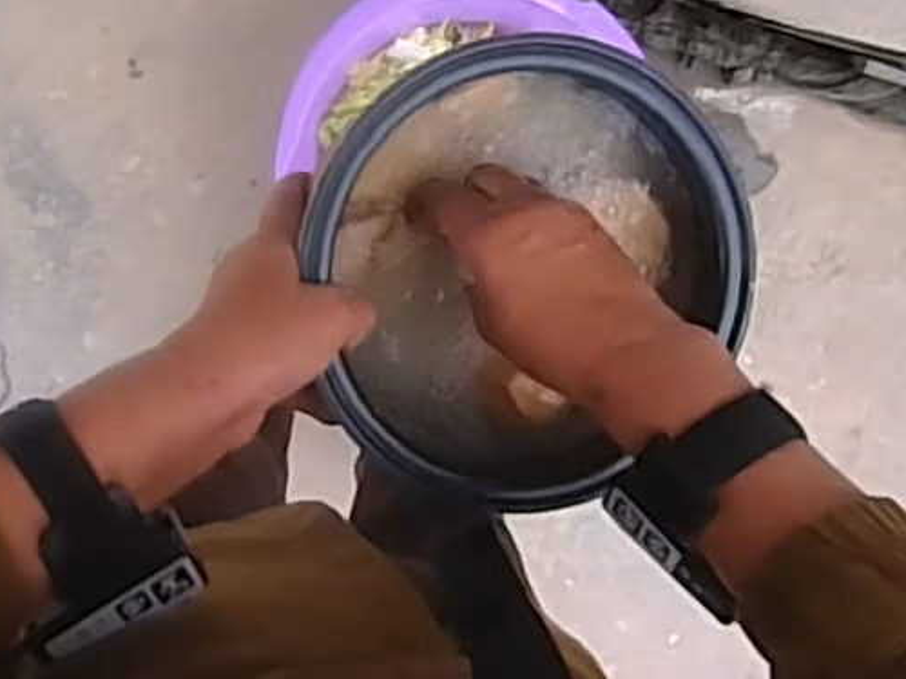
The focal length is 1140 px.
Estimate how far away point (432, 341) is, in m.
0.473
